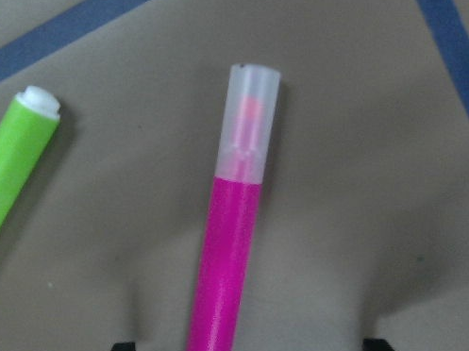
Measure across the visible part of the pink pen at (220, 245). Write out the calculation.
Physical span ~ 1.5 cm
Edges: (203, 243), (250, 251)
Span in pixels = sqrt((250 - 203)**2 + (251 - 243)**2) = 48 px
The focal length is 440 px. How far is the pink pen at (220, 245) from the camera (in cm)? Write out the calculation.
Distance = focal length * physical span / span in pixels = 440 * 1.5 / 48 = 13.8 cm
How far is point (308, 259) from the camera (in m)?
0.148
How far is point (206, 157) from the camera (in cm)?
14.8
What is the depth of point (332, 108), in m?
0.142
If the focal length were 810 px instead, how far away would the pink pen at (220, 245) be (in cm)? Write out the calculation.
Distance = focal length * physical span / span in pixels = 810 * 1.5 / 48 = 25.3 cm
